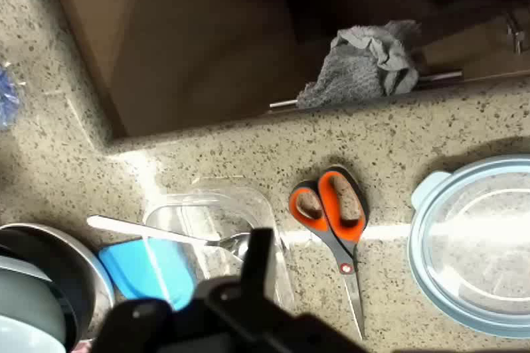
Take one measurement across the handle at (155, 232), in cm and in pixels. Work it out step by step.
True size ≈ 11.8 cm
Endpoints: (86, 219), (206, 243)
Size in pixels = √((206 - 86)² + (243 - 219)²) = 122 px
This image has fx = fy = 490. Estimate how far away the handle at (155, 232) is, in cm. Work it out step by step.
Distance from the camera = focal length × true size / size in pixels = 490 × 11.8 / 122 = 47.4 cm
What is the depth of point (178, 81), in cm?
71.6
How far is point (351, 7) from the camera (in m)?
1.230
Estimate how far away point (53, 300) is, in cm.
53.9
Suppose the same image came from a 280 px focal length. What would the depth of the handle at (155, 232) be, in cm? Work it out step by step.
Distance from the camera = focal length × true size / size in pixels = 280 × 11.8 / 122 = 27.1 cm
